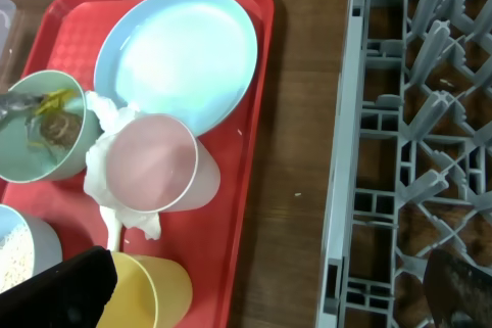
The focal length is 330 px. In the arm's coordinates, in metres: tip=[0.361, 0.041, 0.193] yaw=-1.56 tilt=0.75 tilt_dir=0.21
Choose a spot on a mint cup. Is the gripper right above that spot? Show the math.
Mint cup: pixel (22, 164)
Going straight down, the gripper lands at: (308, 252)
Error right in the image ≈ -0.280 m
Error up in the image ≈ 0.080 m
Image right, in the arm's axes = (cos(yaw), sin(yaw)) = (cos(-1.56), sin(-1.56)) = (0.011, -1.000)
Image up, in the arm's axes = (-sin(yaw), cos(yaw)) = (1.000, 0.011)
Move = error right * image right + error up * image up = -0.280 * (0.011, -1.000) + 0.080 * (1.000, 0.011) = (0.077, 0.281) m
Target = tip + move = (0.361, 0.041) + (0.077, 0.281) = (0.438, 0.322) m
Length of the move = sqrt(0.077^2 + 0.281^2) = 0.291 m
Lined up (within 0.02 m)? 0.291 >= 0.02, so no
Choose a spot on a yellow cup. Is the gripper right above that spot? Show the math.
Yellow cup: pixel (157, 306)
Going straight down, the gripper lands at: (308, 252)
Error right in the image ≈ -0.096 m
Error up in the image ≈ -0.035 m
Image right, in the arm's axes = (cos(yaw), sin(yaw)) = (cos(-1.56), sin(-1.56)) = (0.011, -1.000)
Image up, in the arm's axes = (-sin(yaw), cos(yaw)) = (1.000, 0.011)
Move = error right * image right + error up * image up = -0.096 * (0.011, -1.000) + (-0.035) * (1.000, 0.011) = (-0.036, 0.096) m
Target = tip + move = (0.361, 0.041) + (-0.036, 0.096) = (0.325, 0.137) m
Length of the move = sqrt((-0.036)^2 + 0.096^2) = 0.103 m
Lined up (within 0.02 m)? 0.103 >= 0.02, so no
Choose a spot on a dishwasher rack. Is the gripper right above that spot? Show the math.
Dishwasher rack: pixel (451, 140)
Going straight down, the gripper lands at: (308, 252)
Error right in the image ≈ 0.121 m
Error up in the image ≈ 0.090 m
Image right, in the arm's axes = (cos(yaw), sin(yaw)) = (cos(-1.56), sin(-1.56)) = (0.011, -1.000)
Image up, in the arm's axes = (-sin(yaw), cos(yaw)) = (1.000, 0.011)
Move = error right * image right + error up * image up = 0.121 * (0.011, -1.000) + 0.090 * (1.000, 0.011) = (0.091, -0.120) m
Target = tip + move = (0.361, 0.041) + (0.091, -0.120) = (0.452, -0.079) m
Length of the move = sqrt(0.091^2 + (-0.120)^2) = 0.151 m
Lined up (within 0.02 m)? 0.151 >= 0.02, so no
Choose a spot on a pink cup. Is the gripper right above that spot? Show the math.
Pink cup: pixel (161, 166)
Going straight down, the gripper lands at: (308, 252)
Error right in the image ≈ -0.134 m
Error up in the image ≈ 0.075 m
Image right, in the arm's axes = (cos(yaw), sin(yaw)) = (cos(-1.56), sin(-1.56)) = (0.011, -1.000)
Image up, in the arm's axes = (-sin(yaw), cos(yaw)) = (1.000, 0.011)
Move = error right * image right + error up * image up = -0.134 * (0.011, -1.000) + 0.075 * (1.000, 0.011) = (0.074, 0.135) m
Target = tip + move = (0.361, 0.041) + (0.074, 0.135) = (0.435, 0.176) m
Length of the move = sqrt(0.074^2 + 0.135^2) = 0.154 m
Lined up (within 0.02 m)? 0.154 >= 0.02, so no
